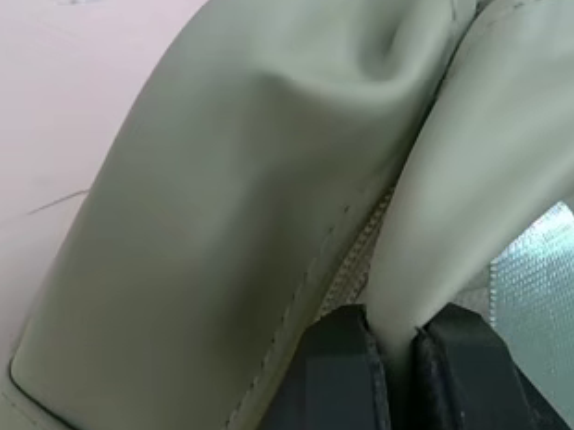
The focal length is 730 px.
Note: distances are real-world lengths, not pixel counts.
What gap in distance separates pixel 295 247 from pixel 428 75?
0.100 feet

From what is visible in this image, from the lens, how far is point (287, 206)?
10.6cm

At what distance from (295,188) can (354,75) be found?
0.71 inches

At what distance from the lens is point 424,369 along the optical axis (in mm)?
76

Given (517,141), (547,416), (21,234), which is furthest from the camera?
(21,234)

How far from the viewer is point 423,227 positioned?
9.0 cm

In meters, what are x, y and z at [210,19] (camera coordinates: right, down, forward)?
(-0.011, -0.030, 0.115)

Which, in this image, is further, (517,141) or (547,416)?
(517,141)

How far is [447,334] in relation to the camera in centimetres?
7.8

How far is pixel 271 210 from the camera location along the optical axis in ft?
0.349

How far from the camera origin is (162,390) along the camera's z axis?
0.111 m

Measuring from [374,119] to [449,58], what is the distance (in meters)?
0.017

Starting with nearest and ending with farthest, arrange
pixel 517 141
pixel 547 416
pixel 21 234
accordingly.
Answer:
pixel 547 416 → pixel 517 141 → pixel 21 234

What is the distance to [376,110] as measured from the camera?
10.0 cm

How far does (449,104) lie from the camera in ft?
0.328

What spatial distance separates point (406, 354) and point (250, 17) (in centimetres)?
5.8

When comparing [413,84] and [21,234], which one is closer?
[413,84]

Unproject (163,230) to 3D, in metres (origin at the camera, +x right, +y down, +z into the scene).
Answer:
(-0.018, 0.002, 0.110)

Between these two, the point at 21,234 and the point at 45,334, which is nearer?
the point at 45,334

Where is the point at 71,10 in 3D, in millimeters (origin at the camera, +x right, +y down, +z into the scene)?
(-120, -114, 428)

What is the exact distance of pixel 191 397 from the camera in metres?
0.110
